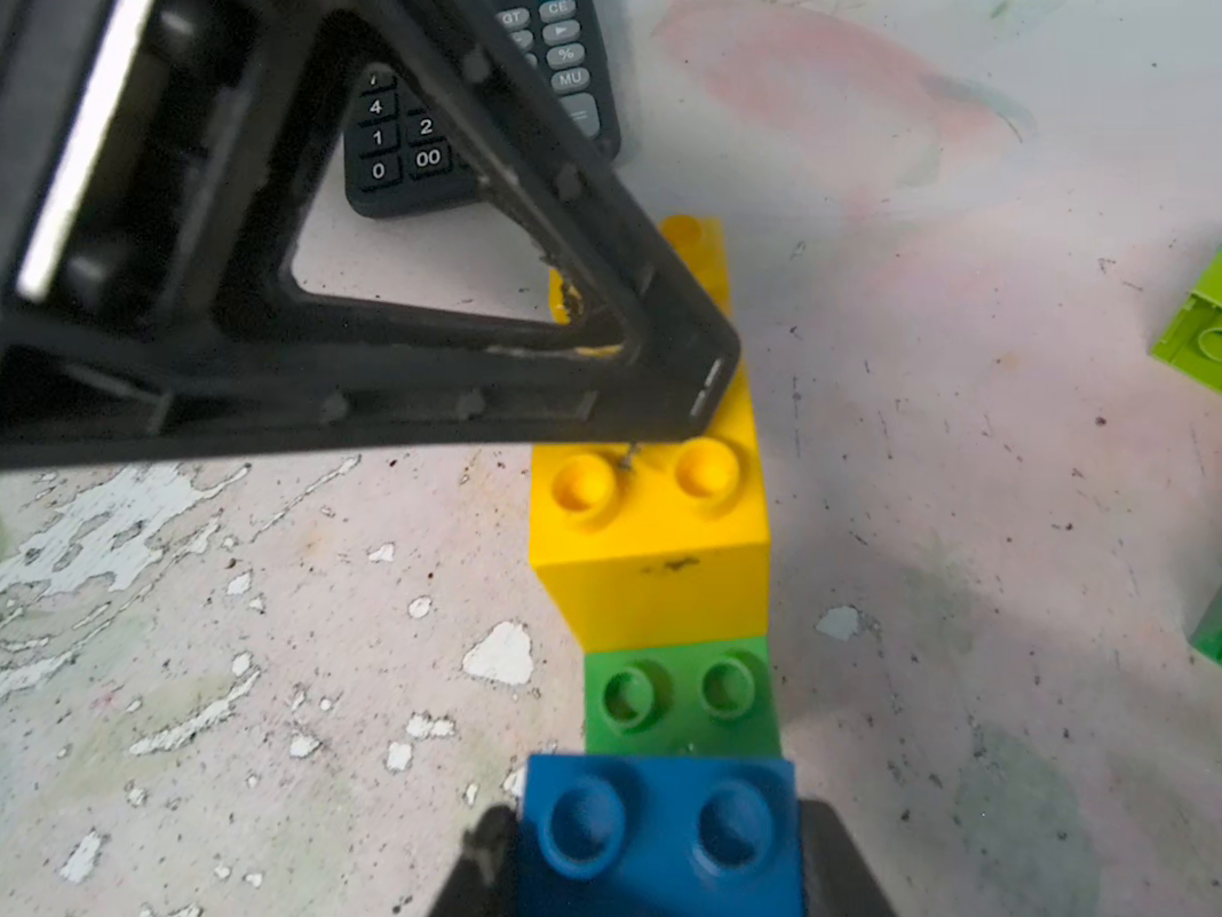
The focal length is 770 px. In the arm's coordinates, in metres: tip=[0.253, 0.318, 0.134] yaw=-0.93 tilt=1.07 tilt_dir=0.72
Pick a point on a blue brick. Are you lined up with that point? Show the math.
Blue brick: pixel (660, 861)
Spot straight below the gripper: (644, 838)
Error right in the image ≈ 0.004 m
Error up in the image ≈ -0.004 m
Image right, in the arm's axes = (cos(yaw), sin(yaw)) = (cos(-0.93), sin(-0.93)) = (0.598, -0.802)
Image up, in the arm's axes = (-sin(yaw), cos(yaw)) = (0.802, 0.598)
Move = error right · image right + error up · image up = 0.004 · (0.598, -0.802) + (-0.004) · (0.802, 0.598) = (-0.001, -0.006) m
New position = tip + move = (0.253, 0.318) + (-0.001, -0.006) = (0.252, 0.312) m
Length of the move = √((-0.001)² + (-0.006)²) = 0.006 m
Lined up (within 0.02 m)? 0.006 < 0.02, so yes
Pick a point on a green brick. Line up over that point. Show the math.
Green brick: pixel (681, 695)
Spot straight below the gripper: (644, 838)
Error right in the image ≈ 0.004 m
Error up in the image ≈ 0.019 m
Image right, in the arm's axes = (cos(yaw), sin(yaw)) = (cos(-0.93), sin(-0.93)) = (0.598, -0.802)
Image up, in the arm's axes = (-sin(yaw), cos(yaw)) = (0.802, 0.598)
Move = error right · image right + error up · image up = 0.004 · (0.598, -0.802) + 0.019 · (0.802, 0.598) = (0.018, 0.008) m
New position = tip + move = (0.253, 0.318) + (0.018, 0.008) = (0.271, 0.326) m
Length of the move = √(0.018² + 0.008²) = 0.01970 m
Lined up to begin with (within 0.02 m)? 0.01970 < 0.02, so yes
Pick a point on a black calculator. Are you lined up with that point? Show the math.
Black calculator: pixel (565, 33)
Spot straight below the gripper: (644, 838)
Error right in the image ≈ -0.050 m
Error up in the image ≈ 0.317 m
Image right, in the arm's axes = (cos(yaw), sin(yaw)) = (cos(-0.93), sin(-0.93)) = (0.598, -0.802)
Image up, in the arm's axes = (-sin(yaw), cos(yaw)) = (0.802, 0.598)
Move = error right · image right + error up · image up = -0.050 · (0.598, -0.802) + 0.317 · (0.802, 0.598) = (0.224, 0.230) m
New position = tip + move = (0.253, 0.318) + (0.224, 0.230) = (0.477, 0.548) m
Length of the move = √(0.224² + 0.230²) = 0.321 m
Lined up (within 0.02 m)? 0.321 ≥ 0.02, so no
